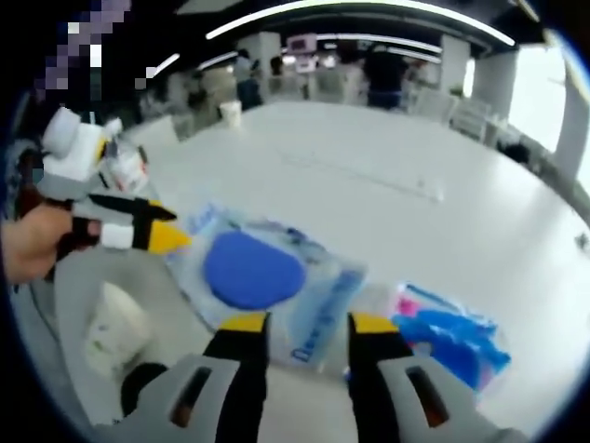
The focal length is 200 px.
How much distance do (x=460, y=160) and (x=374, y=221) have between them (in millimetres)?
380

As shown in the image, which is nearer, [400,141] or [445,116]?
[400,141]

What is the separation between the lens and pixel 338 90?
1.920 meters

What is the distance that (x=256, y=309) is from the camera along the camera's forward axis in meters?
0.149

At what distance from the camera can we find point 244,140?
47.0cm

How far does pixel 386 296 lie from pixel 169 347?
0.211 m

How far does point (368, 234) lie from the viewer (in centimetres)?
21.2

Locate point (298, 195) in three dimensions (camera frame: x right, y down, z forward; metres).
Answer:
(0.004, -0.036, 0.274)

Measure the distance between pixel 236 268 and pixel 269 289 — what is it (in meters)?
0.040

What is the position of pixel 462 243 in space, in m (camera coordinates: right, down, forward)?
(0.215, 0.027, 0.185)

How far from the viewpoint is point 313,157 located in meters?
0.359

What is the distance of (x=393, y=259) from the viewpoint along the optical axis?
0.607ft

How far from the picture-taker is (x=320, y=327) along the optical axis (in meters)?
0.125

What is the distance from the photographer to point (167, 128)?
1.479 m

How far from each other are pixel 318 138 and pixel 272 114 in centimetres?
35.8

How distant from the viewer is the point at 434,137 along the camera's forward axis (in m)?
0.466

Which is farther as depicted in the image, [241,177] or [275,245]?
[241,177]

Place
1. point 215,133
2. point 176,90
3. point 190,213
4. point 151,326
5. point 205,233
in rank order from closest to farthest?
point 151,326 < point 205,233 < point 190,213 < point 215,133 < point 176,90

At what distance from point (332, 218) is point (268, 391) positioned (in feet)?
0.644

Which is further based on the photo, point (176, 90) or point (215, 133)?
point (176, 90)

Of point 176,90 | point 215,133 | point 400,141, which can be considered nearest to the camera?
point 400,141

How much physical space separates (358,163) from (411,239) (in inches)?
7.33

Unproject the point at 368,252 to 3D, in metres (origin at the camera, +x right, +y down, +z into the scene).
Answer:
(0.076, 0.033, 0.195)
